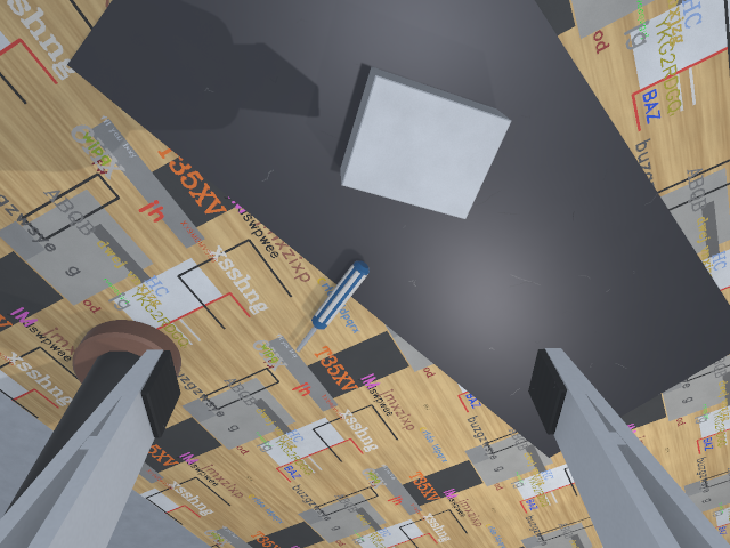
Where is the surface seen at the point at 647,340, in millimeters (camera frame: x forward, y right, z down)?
(487, 288, 68)

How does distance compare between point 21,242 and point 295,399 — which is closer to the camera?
point 21,242

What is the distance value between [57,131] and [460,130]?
0.931 ft

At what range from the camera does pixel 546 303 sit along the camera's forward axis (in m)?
0.452

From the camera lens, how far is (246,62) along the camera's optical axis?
0.324m

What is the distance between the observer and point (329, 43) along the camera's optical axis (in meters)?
0.321

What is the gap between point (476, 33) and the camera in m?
0.324

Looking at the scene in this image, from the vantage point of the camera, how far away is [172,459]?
53.3cm

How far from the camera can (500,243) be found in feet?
1.357

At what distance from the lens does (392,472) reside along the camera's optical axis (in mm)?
573

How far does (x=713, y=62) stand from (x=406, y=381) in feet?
1.212

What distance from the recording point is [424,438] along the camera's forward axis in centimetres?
54.5

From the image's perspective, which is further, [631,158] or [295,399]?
[295,399]

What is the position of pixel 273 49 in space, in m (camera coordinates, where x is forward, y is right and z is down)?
(0.321, -0.062, -0.151)

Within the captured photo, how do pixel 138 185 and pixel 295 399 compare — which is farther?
pixel 295 399

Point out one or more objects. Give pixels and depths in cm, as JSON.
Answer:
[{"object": "box", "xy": [421, 144], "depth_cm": 32.7}, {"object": "screwdriver", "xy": [337, 298], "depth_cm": 41.3}]

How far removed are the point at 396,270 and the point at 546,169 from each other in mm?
147

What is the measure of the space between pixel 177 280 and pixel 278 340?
0.108 metres
